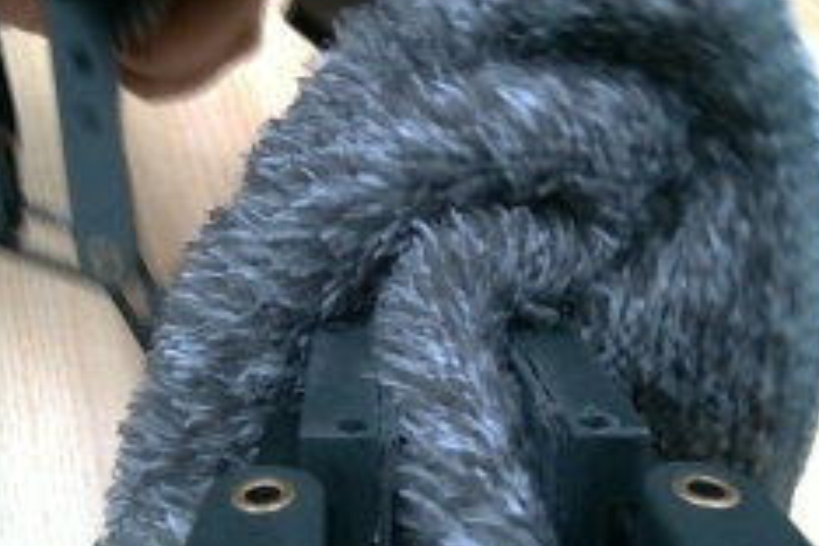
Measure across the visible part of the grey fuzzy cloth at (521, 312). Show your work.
Real span ~ 7.8 cm
Edge pixels: (243, 189), (809, 441)
Span in pixels = sqrt((809 - 243)**2 + (441 - 189)**2) = 620 px
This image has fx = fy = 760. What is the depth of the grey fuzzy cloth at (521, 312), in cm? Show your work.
Depth = focal length * real span / span in pixels = 760 * 7.8 / 620 = 9.6 cm
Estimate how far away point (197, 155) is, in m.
0.301
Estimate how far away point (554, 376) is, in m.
0.083
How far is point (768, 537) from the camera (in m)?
0.064
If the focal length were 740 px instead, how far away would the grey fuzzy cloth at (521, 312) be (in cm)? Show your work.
Depth = focal length * real span / span in pixels = 740 * 7.8 / 620 = 9.3 cm
